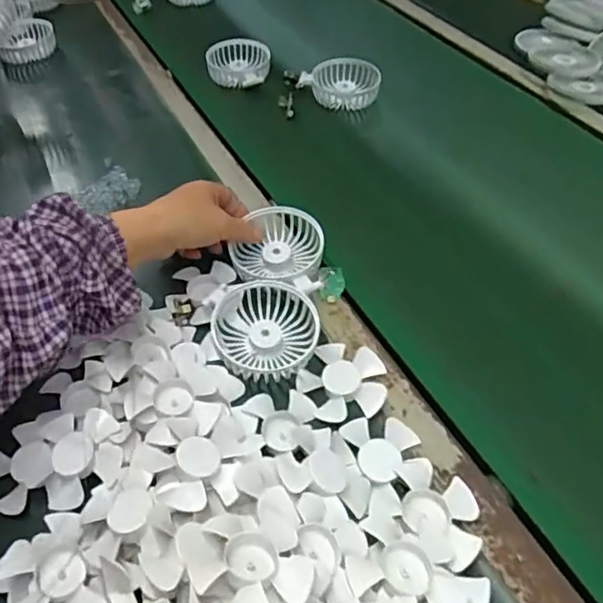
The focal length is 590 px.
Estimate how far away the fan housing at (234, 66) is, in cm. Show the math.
Edge pixels: (205, 63), (271, 63)
Physical size ≈ 9.4 cm
Apparent size = 271 - 205 = 66 px
Distance = focal length * physical size / apparent size = 590 * 9.4 / 66 = 84.0 cm
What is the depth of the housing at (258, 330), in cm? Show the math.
Edge pixels: (210, 330), (320, 330)
Physical size ≈ 9.3 cm
Apparent size = 320 - 210 = 110 px
Distance = focal length * physical size / apparent size = 590 * 9.3 / 110 = 49.9 cm
